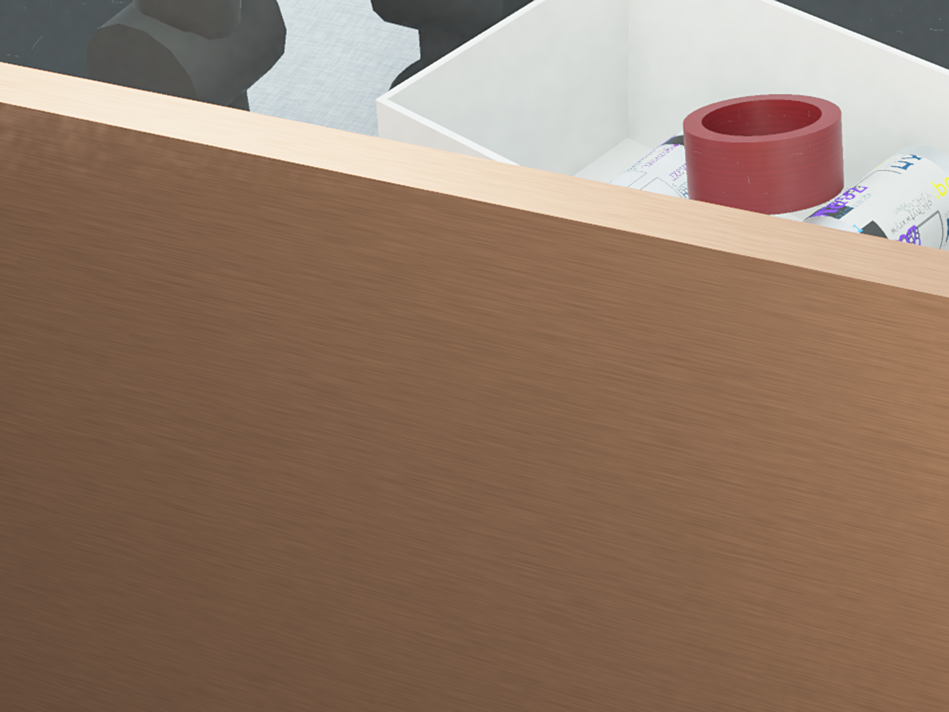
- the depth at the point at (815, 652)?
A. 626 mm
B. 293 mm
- A
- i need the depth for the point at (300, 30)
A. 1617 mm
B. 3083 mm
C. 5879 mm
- A
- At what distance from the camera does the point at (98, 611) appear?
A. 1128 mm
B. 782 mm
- B
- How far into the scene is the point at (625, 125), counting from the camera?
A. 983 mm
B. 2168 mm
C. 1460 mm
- C
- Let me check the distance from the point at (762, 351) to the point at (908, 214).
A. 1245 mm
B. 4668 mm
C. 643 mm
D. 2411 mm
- C
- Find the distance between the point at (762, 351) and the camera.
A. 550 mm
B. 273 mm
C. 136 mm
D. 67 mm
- A
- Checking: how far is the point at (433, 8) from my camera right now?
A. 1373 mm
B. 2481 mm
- A
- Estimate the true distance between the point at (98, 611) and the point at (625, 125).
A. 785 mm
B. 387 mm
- A
